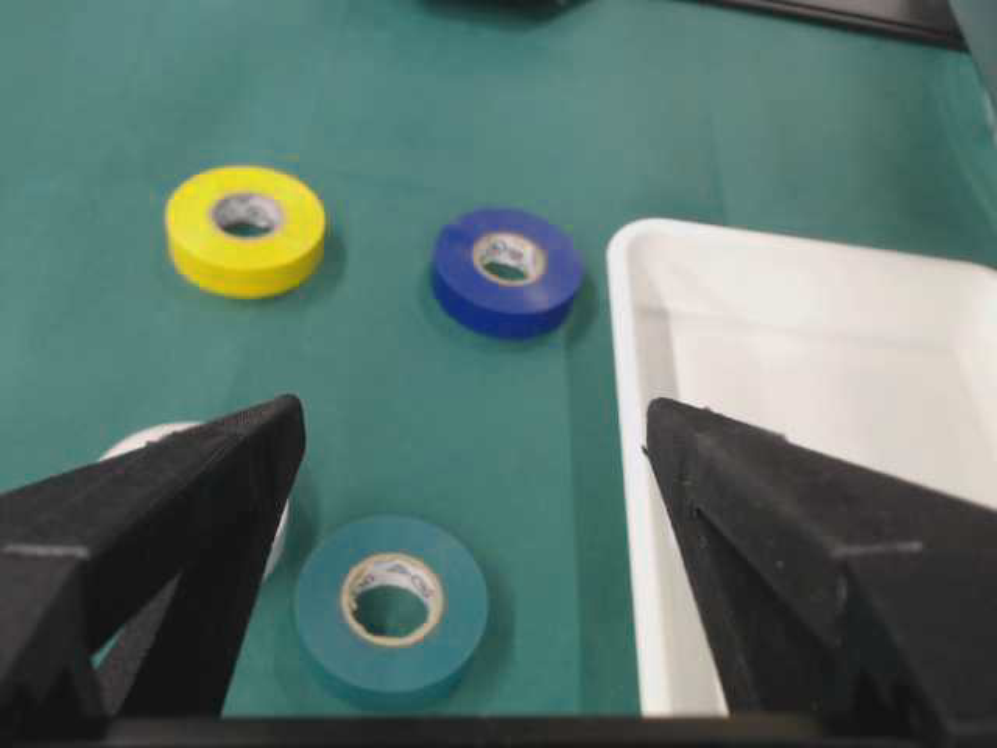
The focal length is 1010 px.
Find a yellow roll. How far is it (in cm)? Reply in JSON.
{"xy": [243, 225], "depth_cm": 49.6}
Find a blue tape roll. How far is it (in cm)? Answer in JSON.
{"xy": [527, 304], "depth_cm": 47.3}
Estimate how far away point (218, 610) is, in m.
0.125
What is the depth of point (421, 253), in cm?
50.9
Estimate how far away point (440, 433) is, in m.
0.440
